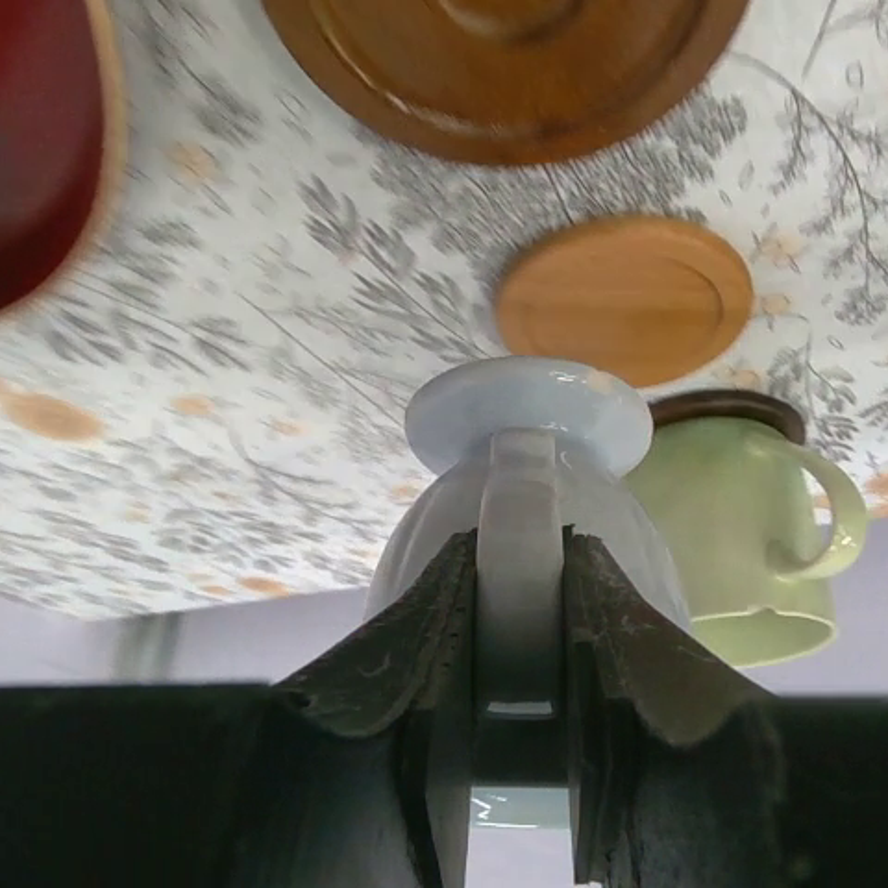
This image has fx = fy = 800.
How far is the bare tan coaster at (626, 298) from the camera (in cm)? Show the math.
Physical size: about 8.8 cm
Edges: (508, 261), (745, 325)
Size in the image = sqrt((745 - 508)^2 + (325 - 261)^2) = 245 px
Distance = focal length * physical size / size in the image = 800 * 8.8 / 245 = 28.7 cm
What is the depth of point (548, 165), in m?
0.21
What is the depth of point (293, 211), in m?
0.24
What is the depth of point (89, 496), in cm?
42.3
